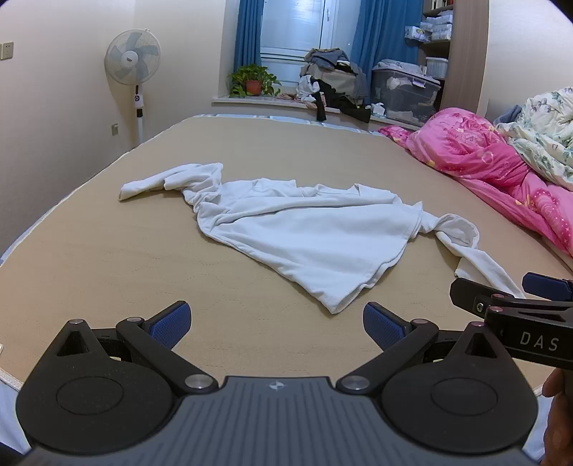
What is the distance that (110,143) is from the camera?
173.9 centimetres

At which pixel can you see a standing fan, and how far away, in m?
[133,65], 1.402 m

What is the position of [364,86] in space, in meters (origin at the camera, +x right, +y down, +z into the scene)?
(0.791, -1.441, 2.151)

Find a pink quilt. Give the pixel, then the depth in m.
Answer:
(501, 161), 0.820 m

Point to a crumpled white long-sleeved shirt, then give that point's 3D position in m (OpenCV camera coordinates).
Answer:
(304, 233), at (0.042, -0.010, 0.473)

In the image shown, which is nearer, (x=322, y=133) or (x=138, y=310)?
(x=138, y=310)

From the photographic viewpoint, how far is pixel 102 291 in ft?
1.039

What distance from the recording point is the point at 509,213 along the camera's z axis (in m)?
0.748

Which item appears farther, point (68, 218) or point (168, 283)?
point (68, 218)

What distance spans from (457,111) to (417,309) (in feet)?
4.537

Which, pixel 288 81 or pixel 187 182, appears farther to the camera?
pixel 288 81

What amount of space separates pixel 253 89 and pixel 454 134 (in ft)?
5.841

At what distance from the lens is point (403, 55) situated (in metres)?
2.138

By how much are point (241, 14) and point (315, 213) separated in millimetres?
2617

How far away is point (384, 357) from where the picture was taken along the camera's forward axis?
2.78 inches

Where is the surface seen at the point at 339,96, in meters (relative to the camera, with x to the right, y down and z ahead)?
(0.484, -1.183, 1.956)

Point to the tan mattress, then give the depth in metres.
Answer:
(107,258), 0.373 metres

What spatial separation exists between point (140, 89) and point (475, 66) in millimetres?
2851

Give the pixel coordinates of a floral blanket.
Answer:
[544,136]

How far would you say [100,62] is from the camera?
129.2 cm

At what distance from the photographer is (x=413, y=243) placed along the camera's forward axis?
51.1 centimetres

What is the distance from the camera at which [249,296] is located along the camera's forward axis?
1.168ft
